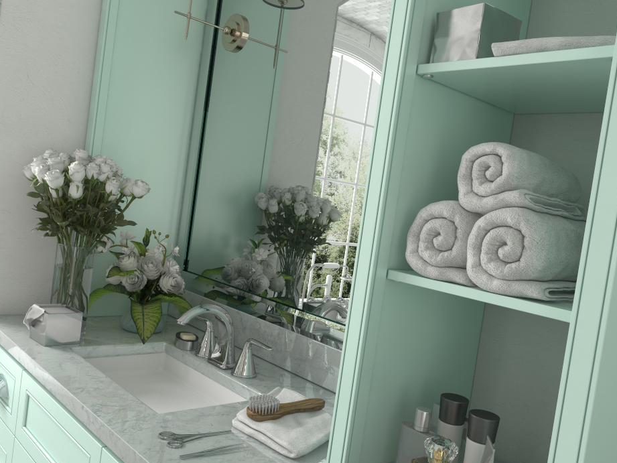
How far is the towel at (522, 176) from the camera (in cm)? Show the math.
Edges: (457, 177), (580, 184)
Actual size: about 24.1 cm
Size in pixels = sqrt((580 - 457)^2 + (184 - 177)^2) = 123 px
Focal length: about 590 px
Depth = focal length * actual size / size in pixels = 590 * 24.1 / 123 = 115.6 cm
